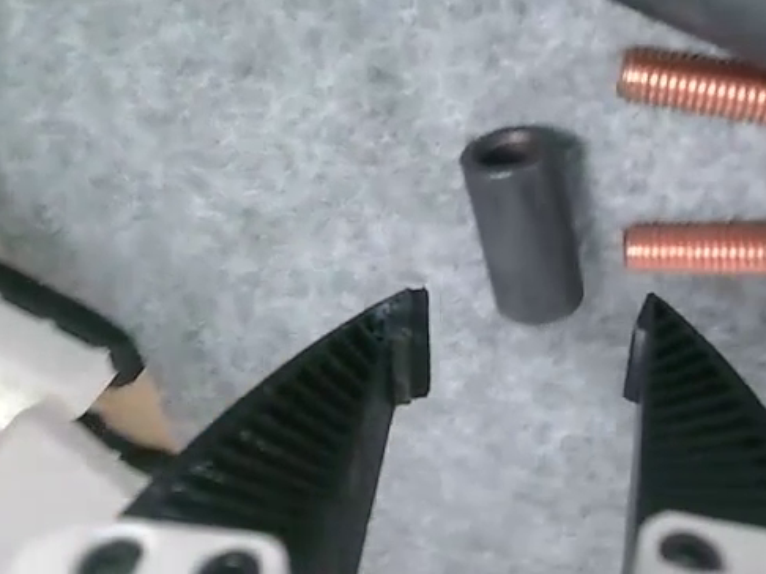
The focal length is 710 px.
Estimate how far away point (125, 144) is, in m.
0.149
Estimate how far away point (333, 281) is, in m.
0.159
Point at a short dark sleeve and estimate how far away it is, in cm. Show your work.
Pixel: (520, 223)
Edges: (476, 226), (574, 224)
Size in pixels = sqrt((574 - 476)**2 + (226 - 224)**2) = 98 px
True size ~ 1.9 cm
Depth = focal length * true size / size in pixels = 710 * 1.9 / 98 = 13.8 cm
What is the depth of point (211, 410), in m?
0.190
